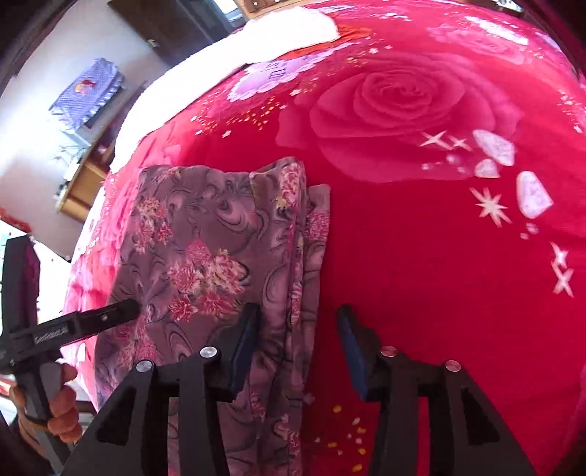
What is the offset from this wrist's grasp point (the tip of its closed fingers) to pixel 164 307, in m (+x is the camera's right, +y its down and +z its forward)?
(-0.093, 0.003, 0.006)

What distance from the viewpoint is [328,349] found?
0.115m

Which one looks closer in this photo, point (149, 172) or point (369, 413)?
point (369, 413)

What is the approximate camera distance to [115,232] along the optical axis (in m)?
0.304

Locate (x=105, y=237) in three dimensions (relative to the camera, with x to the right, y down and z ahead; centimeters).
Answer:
(-36.7, -2.5, 32.1)

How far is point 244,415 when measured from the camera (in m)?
0.093

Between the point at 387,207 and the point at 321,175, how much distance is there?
55 millimetres

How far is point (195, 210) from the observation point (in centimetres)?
15.2

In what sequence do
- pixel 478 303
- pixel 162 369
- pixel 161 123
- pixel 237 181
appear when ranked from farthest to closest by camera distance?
pixel 161 123 → pixel 237 181 → pixel 478 303 → pixel 162 369

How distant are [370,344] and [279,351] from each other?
0.154 ft

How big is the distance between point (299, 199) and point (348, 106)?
4.82 inches

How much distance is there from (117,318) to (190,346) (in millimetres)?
92

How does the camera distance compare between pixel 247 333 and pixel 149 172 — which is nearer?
pixel 247 333

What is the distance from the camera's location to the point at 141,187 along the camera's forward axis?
0.191 meters

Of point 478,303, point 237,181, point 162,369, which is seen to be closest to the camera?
point 162,369

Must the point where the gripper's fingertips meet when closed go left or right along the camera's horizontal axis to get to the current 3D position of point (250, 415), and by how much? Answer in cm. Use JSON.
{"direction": "left", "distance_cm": 2.5}

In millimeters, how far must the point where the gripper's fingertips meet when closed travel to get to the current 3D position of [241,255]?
47

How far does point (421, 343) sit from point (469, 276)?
4.5 cm

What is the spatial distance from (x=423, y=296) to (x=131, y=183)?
473 mm

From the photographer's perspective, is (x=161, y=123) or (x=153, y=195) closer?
(x=153, y=195)

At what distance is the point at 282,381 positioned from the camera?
0.333ft

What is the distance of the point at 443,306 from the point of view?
0.323 feet

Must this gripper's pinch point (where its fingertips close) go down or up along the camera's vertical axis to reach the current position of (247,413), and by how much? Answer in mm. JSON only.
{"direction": "down", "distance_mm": 48}

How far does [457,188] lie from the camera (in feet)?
0.375

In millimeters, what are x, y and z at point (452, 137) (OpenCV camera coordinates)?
(120, -86, 126)

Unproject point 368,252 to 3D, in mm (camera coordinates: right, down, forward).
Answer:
(42, 1, 126)

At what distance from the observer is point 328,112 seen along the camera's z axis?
184 mm
